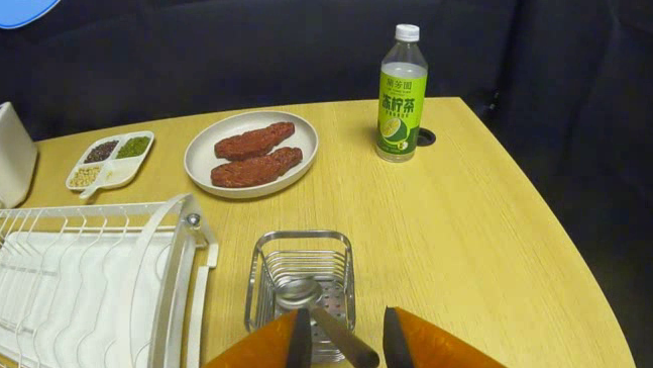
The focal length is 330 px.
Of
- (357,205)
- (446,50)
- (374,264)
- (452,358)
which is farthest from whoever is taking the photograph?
(446,50)

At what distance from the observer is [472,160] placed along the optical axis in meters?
0.453

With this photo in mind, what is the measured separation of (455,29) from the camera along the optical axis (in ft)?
2.091

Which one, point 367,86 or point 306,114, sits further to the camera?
point 367,86

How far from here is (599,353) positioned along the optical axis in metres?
0.198

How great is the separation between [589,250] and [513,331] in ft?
2.061

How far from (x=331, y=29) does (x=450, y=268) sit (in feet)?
1.806

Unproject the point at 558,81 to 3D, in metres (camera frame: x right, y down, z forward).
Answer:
(0.546, -0.281, 0.608)

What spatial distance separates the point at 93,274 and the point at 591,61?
977mm

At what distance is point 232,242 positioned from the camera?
0.358 meters

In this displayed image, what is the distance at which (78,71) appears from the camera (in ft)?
1.764

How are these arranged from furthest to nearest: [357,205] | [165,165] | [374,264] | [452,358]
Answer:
[165,165]
[357,205]
[374,264]
[452,358]

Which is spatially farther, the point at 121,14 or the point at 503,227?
the point at 121,14

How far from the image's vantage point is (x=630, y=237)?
1.664 feet

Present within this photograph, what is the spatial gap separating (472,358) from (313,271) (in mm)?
193

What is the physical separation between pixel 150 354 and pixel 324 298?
0.495 feet

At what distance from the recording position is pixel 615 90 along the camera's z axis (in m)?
0.474

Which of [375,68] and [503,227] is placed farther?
[375,68]

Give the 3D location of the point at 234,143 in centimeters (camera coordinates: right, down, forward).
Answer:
(-13.9, -7.0, 48.2)

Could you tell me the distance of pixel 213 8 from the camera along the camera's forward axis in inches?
20.68

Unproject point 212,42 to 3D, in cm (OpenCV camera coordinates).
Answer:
(-23.1, -31.8, 57.5)

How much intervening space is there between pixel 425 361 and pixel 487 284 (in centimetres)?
24.5

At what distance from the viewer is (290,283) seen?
267 mm
